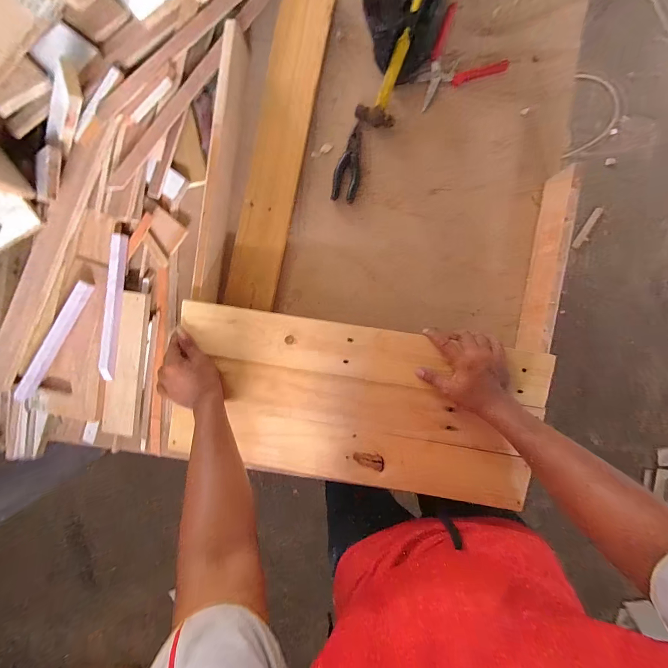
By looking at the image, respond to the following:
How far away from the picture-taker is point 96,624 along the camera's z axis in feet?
4.988

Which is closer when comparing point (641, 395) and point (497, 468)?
point (497, 468)

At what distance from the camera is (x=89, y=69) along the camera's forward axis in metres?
0.540

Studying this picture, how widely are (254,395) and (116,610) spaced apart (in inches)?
73.68

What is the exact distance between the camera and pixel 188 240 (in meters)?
0.644

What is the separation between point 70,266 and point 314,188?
1.674ft

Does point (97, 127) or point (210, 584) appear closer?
point (210, 584)

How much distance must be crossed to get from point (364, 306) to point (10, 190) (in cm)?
67.2

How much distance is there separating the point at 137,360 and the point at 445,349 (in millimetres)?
602

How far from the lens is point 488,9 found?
596mm

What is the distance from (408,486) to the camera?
56.9 cm

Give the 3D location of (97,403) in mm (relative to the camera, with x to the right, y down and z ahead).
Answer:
(-484, 142, 650)

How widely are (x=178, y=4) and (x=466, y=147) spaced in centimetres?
57.1

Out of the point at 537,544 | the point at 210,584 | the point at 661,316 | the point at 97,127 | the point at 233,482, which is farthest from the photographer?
the point at 661,316

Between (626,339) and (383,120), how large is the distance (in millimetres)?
1575

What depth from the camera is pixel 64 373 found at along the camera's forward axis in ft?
2.073

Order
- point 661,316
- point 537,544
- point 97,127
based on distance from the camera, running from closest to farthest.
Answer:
point 537,544, point 97,127, point 661,316

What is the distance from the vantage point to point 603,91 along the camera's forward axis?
1.308 metres

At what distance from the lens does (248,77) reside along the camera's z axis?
2.028 feet

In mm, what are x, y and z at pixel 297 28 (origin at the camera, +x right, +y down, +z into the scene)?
(-68, -577, 599)

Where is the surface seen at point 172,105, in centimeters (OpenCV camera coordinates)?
(-30.8, -43.4, 60.4)

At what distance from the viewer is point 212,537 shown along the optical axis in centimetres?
37.6
